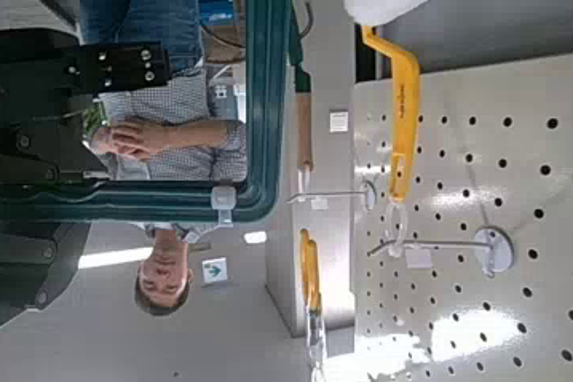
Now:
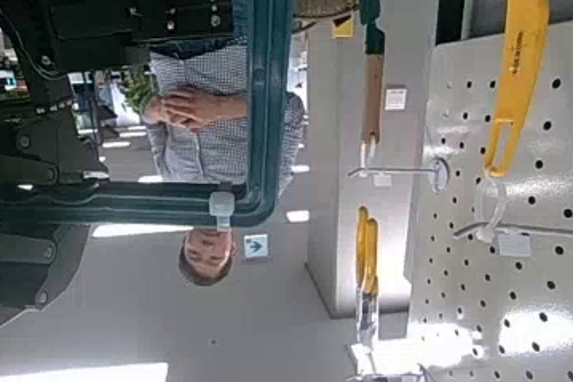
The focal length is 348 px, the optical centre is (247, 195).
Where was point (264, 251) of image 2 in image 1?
[223, 275]
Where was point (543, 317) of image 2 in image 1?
[455, 317]
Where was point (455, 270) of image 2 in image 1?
[388, 282]
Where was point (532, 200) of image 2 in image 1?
[438, 217]
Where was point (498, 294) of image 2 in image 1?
[422, 301]
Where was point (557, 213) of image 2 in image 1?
[456, 227]
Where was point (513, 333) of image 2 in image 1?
[435, 334]
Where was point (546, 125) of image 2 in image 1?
[441, 153]
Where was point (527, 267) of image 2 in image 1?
[440, 275]
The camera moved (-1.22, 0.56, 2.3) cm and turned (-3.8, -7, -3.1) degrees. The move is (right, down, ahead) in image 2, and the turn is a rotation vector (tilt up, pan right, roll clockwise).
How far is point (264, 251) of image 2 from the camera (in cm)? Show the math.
Match in image 1: (223, 275)
Lens distortion: small
Corrected for the turn = (223, 275) rotated by (3.8, 7, 3.1) degrees = (262, 251)
Disparity in x = 262 - 264 = -2 px, too small to triangulate
Estimated depth ≈ 345.3 cm
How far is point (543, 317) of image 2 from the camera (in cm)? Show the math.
Match in image 1: (455, 317)
Lens distortion: small
Corrected for the turn = (455, 317) rotated by (3.8, 7, 3.1) degrees = (505, 314)
Disparity in x = 505 - 543 = -38 px
Pixels from centre = 505 - 247 = 258 px
Depth = (focal length * move right - pixels from centre * move ahead) / disparity = (348 * (-1.22) - 258 * 2.3) / (-38) = (-424.56 - 593.4) / (-38) = -1017.96 / (-38) = 26.8 cm
